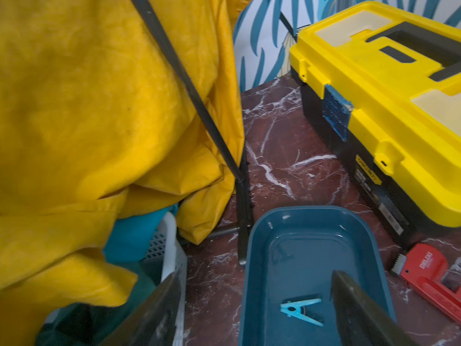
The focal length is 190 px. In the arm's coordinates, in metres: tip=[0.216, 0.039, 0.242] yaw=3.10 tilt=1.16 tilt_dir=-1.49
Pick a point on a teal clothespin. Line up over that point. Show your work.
Teal clothespin: pixel (291, 308)
Where the gripper would land: (299, 318)
Error right in the image: about -0.010 m
Error up in the image: about 0.012 m
Image right, in the arm's axes = (cos(yaw), sin(yaw)) = (cos(3.10), sin(3.10)) = (-0.999, 0.042)
Image up, in the arm's axes = (-sin(yaw), cos(yaw)) = (-0.042, -0.999)
Move = error right * image right + error up * image up = -0.010 * (-0.999, 0.042) + 0.012 * (-0.042, -0.999) = (0.009, -0.012) m
New position = tip + move = (0.216, 0.039) + (0.009, -0.012) = (0.225, 0.027) m
Distance to move = sqrt(0.009^2 + (-0.012)^2) = 0.015 m
Lined up before the move (within 0.02 m)? 0.015 < 0.02, so yes
